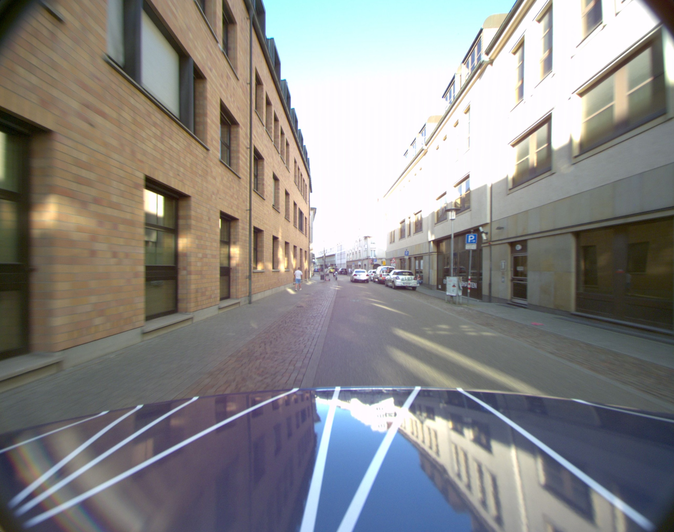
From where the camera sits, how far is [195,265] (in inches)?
260

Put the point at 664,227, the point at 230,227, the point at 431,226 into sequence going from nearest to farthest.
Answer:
the point at 664,227 < the point at 230,227 < the point at 431,226

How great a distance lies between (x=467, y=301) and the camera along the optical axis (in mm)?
13911

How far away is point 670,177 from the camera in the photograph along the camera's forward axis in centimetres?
516

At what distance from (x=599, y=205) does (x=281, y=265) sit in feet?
47.6

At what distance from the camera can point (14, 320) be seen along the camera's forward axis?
3.24 meters

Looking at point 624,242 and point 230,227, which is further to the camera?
point 230,227

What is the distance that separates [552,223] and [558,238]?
630mm

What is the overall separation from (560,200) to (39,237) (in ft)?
41.2

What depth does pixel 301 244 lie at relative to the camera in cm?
2320

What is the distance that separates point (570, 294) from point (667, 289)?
2012 mm

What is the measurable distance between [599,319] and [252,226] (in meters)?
12.5

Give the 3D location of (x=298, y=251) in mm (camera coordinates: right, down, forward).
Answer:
(-3644, -1552, 21752)

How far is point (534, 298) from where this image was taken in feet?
29.4

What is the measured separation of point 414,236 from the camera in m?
23.8

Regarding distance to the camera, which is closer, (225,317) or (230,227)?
(225,317)

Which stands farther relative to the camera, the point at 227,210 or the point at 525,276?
the point at 525,276

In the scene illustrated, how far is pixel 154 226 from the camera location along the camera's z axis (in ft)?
20.5

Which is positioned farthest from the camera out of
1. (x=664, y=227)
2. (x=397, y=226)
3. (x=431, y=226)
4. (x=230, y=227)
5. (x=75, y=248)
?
(x=397, y=226)

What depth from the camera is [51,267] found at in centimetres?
336

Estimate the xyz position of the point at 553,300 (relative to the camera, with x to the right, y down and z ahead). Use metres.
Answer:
(7.36, 1.09, 8.10)

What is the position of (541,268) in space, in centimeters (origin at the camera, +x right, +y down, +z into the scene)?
(743, -1, 865)

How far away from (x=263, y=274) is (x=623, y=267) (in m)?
12.8
